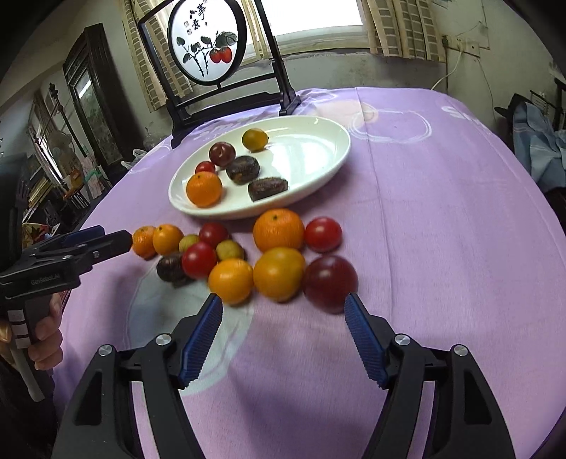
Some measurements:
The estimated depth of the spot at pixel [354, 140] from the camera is 290 mm.
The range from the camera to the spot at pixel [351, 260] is 170 mm.
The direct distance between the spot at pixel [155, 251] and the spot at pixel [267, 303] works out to 167 mm.
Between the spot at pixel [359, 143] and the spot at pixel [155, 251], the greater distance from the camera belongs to the spot at pixel [359, 143].
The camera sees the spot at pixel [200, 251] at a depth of 169 mm.
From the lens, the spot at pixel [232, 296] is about 152 mm away.
